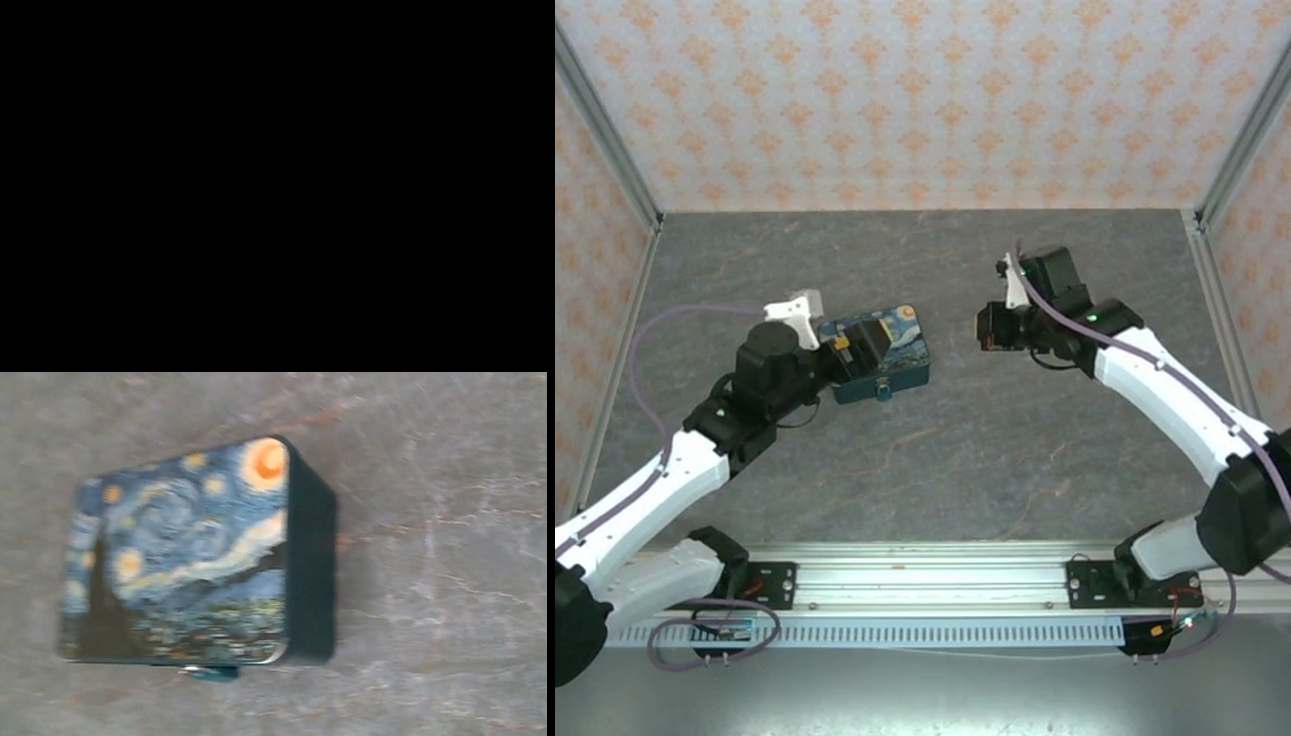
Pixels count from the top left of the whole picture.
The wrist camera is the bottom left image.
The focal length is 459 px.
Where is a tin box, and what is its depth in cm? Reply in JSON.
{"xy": [196, 556], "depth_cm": 26.5}
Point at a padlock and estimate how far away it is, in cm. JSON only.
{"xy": [209, 674], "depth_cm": 30.8}
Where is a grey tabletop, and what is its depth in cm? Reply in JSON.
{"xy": [511, 544], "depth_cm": 26.3}
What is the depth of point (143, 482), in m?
0.295
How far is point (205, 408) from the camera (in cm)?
38.9
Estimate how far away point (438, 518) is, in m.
0.284
